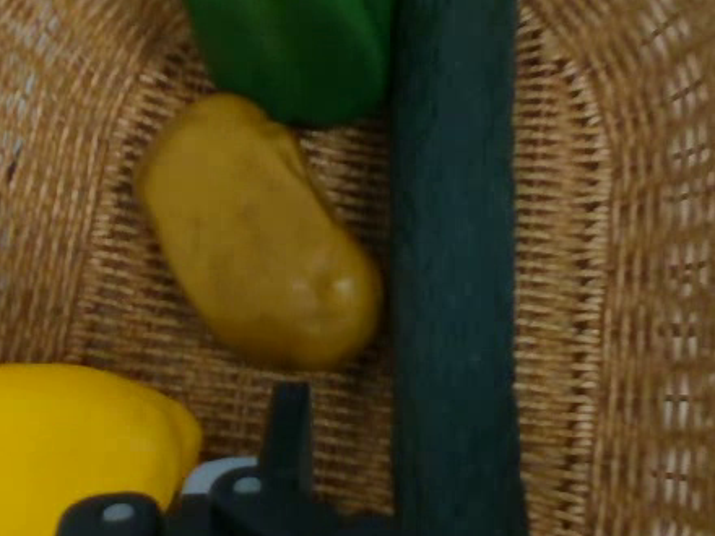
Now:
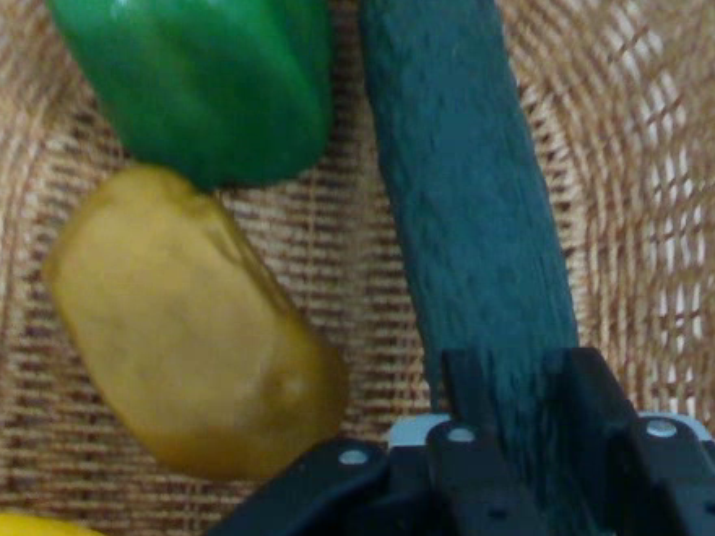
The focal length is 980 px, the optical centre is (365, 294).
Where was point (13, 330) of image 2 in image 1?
[99, 232]
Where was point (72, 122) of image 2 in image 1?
[164, 61]
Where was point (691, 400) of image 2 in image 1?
[693, 339]
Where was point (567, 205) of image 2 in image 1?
[596, 165]
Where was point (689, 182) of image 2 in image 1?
[706, 151]
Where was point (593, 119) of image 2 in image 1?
[625, 93]
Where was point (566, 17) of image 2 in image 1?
[606, 2]
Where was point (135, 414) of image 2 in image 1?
[204, 300]
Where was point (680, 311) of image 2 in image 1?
[689, 261]
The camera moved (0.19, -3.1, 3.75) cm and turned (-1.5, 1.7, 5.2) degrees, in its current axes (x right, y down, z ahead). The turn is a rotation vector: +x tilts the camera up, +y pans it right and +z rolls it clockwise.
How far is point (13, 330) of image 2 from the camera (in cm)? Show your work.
In image 1: (99, 232)
Lens distortion: small
With the camera's turn undone = (99, 232) rotated by (1.5, -1.7, -5.2) degrees = (61, 232)
Shift in y = 232 − 330 = -98 px
Pixels from centre = 232 − 294 = -62 px
Depth = (focal length × move down − pixels from centre × move ahead) / shift = (980 × (-3.1) − (-62) × 3.75) / (-98) = (-3038 − (-232.5)) / (-98) = -2805.5 / (-98) = 28.6 cm
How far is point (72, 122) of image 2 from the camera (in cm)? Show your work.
In image 1: (164, 61)
Lens distortion: small
With the camera's turn undone = (164, 61) rotated by (1.5, -1.7, -5.2) degrees = (110, 53)
Shift in y = 53 − 122 = -69 px
Pixels from centre = 53 − 294 = -241 px
Depth = (focal length × move down − pixels from centre × move ahead) / shift = (980 × (-3.1) − (-241) × 3.75) / (-69) = (-3038 − (-903.75)) / (-69) = -2134.25 / (-69) = 30.9 cm
